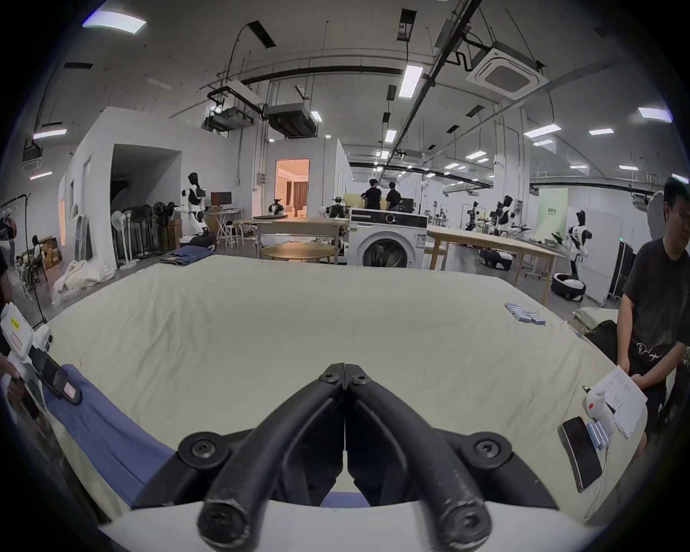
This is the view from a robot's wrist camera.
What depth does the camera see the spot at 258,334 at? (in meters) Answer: approx. 0.43 m
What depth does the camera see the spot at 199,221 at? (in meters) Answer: approx. 3.09 m
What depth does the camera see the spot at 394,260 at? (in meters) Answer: approx. 1.56 m
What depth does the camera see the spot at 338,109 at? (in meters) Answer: approx. 6.38 m
